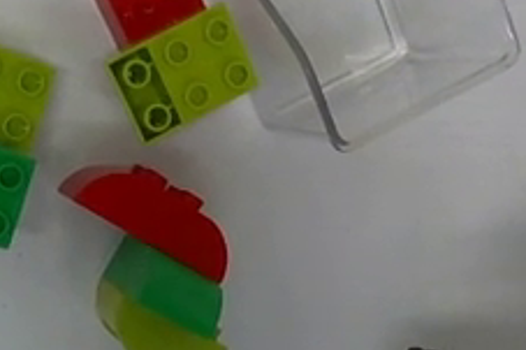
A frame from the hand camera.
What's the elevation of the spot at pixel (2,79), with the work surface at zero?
approx. 1.8 cm

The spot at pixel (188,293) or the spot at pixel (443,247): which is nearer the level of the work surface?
the spot at pixel (443,247)

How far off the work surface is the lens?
approx. 33.7 cm

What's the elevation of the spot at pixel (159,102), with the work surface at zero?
approx. 3.2 cm

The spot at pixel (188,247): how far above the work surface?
approx. 3.2 cm

